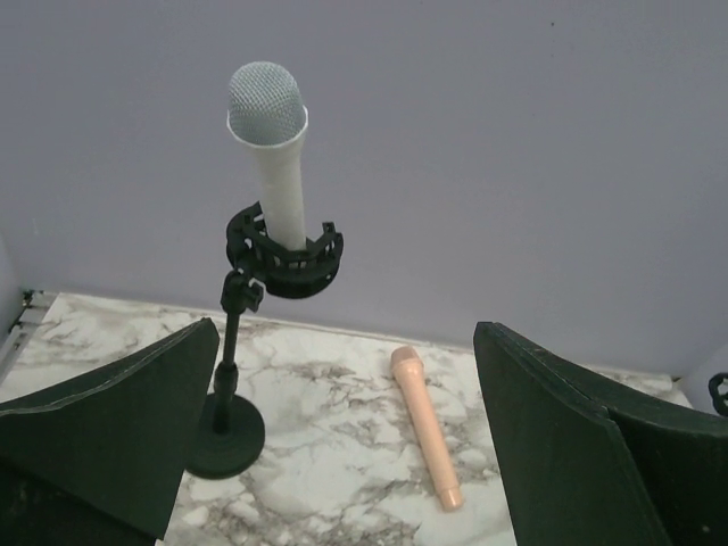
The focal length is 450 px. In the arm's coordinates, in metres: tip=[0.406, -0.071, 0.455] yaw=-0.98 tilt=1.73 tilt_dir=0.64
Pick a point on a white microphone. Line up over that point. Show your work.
White microphone: pixel (276, 171)
Where the gripper would land: below the image
Gap right in the image ≈ -0.043 m
Gap up in the image ≈ 0.167 m
Image right, in the arm's axes = (cos(yaw), sin(yaw)) = (cos(-0.98), sin(-0.98)) = (0.557, -0.830)
Image up, in the arm's axes = (-sin(yaw), cos(yaw)) = (0.830, 0.557)
Move = gap right * image right + gap up * image up = -0.043 * (0.557, -0.830) + 0.167 * (0.830, 0.557) = (0.115, 0.129) m
Target = tip + move = (0.406, -0.071) + (0.115, 0.129) = (0.521, 0.058) m
Length of the move = sqrt(0.115^2 + 0.129^2) = 0.173 m
Lined up to begin with (within 0.02 m)? 0.173 >= 0.02, so no
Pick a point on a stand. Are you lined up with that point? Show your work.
Stand: pixel (230, 375)
Where the gripper would land: below the image
Gap right in the image ≈ -0.052 m
Gap up in the image ≈ 0.178 m
Image right, in the arm's axes = (cos(yaw), sin(yaw)) = (cos(-0.98), sin(-0.98)) = (0.557, -0.830)
Image up, in the arm's axes = (-sin(yaw), cos(yaw)) = (0.830, 0.557)
Move = gap right * image right + gap up * image up = -0.052 * (0.557, -0.830) + 0.178 * (0.830, 0.557) = (0.119, 0.142) m
Target = tip + move = (0.406, -0.071) + (0.119, 0.142) = (0.525, 0.071) m
Length of the move = sqrt(0.119^2 + 0.142^2) = 0.185 m
Lined up (within 0.02 m)? 0.185 >= 0.02, so no
